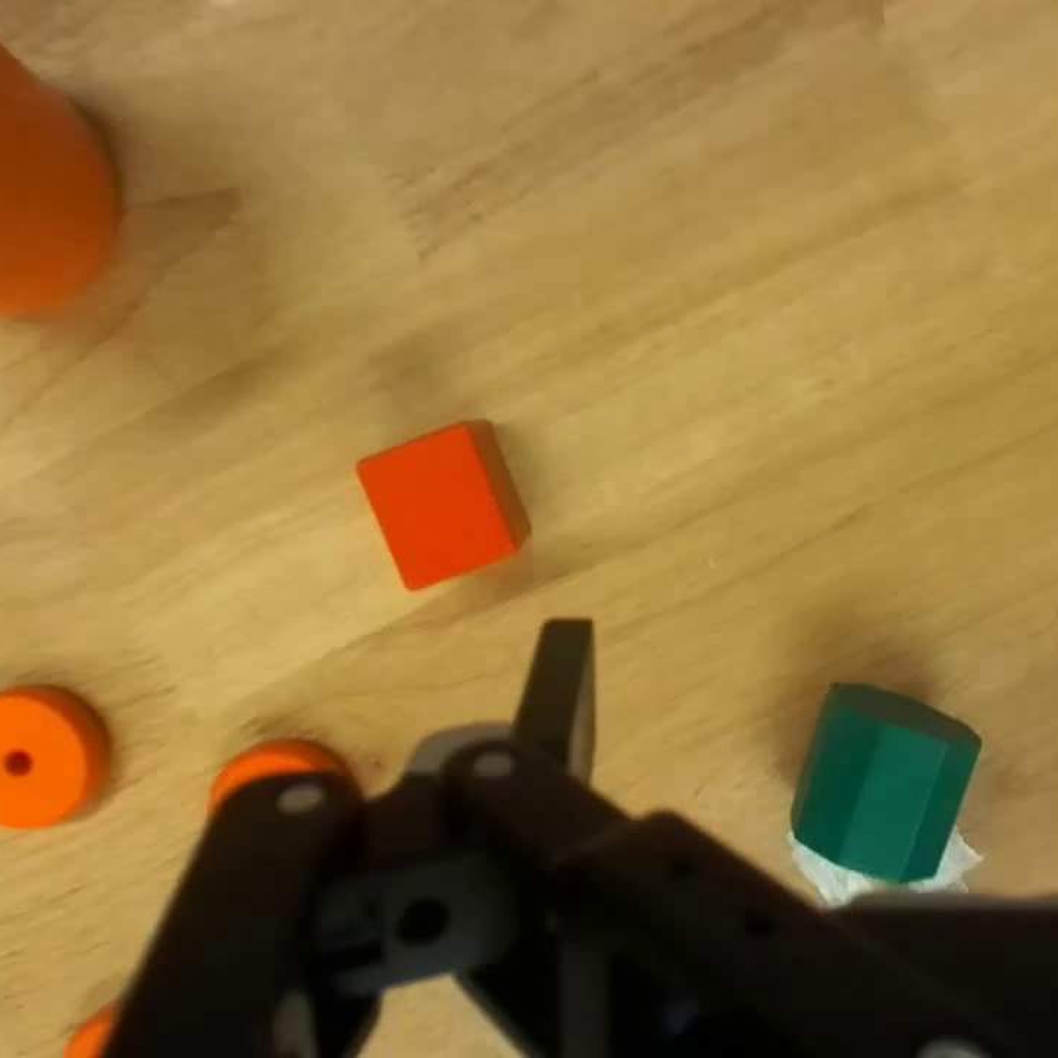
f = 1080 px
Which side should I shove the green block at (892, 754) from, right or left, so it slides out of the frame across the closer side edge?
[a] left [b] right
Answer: a
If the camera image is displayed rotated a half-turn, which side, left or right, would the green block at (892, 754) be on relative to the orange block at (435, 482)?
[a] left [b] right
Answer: a
